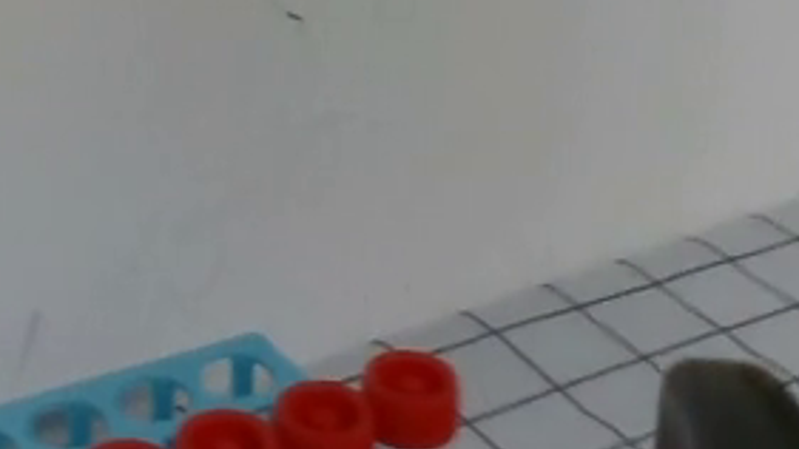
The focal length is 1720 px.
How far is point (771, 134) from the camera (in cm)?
80.8
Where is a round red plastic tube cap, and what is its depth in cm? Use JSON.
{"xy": [322, 416], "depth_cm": 47.5}
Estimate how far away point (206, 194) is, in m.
0.617
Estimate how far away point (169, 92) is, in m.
0.591
